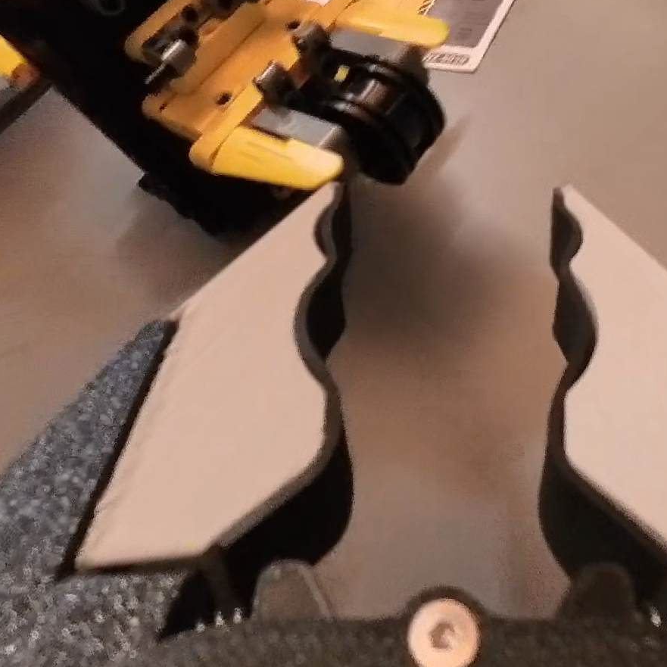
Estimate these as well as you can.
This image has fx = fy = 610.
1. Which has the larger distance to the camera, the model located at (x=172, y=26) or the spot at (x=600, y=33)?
The spot at (x=600, y=33)
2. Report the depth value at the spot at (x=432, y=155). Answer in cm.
22.8 cm
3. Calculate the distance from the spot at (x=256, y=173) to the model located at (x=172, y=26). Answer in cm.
5.4 cm
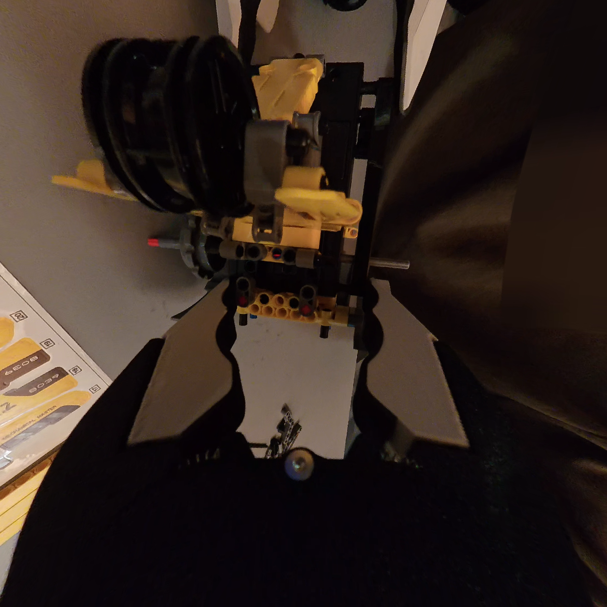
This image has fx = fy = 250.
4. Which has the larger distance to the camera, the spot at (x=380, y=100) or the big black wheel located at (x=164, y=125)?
The spot at (x=380, y=100)
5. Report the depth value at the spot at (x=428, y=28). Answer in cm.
10.6 cm
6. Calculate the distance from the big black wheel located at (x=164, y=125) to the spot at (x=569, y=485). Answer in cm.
41.2 cm
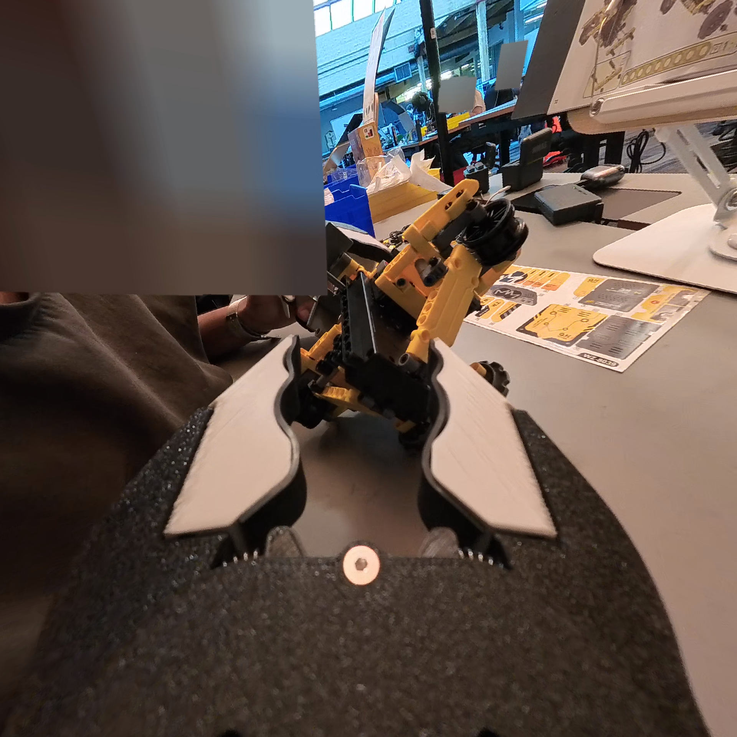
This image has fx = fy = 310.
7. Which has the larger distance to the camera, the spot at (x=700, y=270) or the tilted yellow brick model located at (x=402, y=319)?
The spot at (x=700, y=270)
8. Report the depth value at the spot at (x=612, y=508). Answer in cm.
15.6 cm
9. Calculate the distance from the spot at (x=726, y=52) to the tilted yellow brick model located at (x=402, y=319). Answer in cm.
25.9 cm
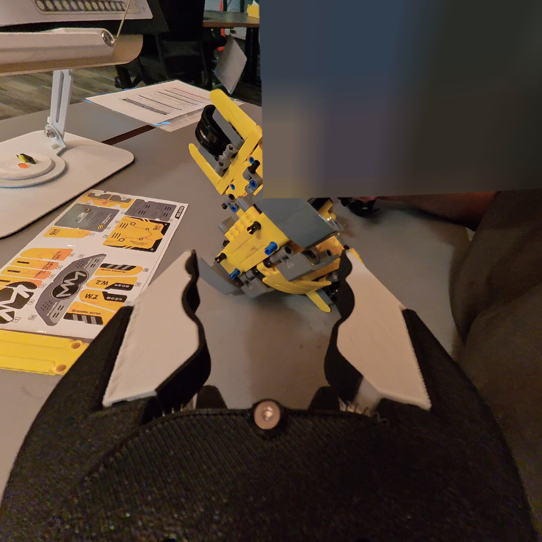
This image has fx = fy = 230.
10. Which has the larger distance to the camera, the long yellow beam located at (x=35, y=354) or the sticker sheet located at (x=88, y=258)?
The sticker sheet
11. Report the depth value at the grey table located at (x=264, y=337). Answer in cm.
20.3 cm
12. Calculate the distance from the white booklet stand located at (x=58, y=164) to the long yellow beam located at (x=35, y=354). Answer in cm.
27.5 cm
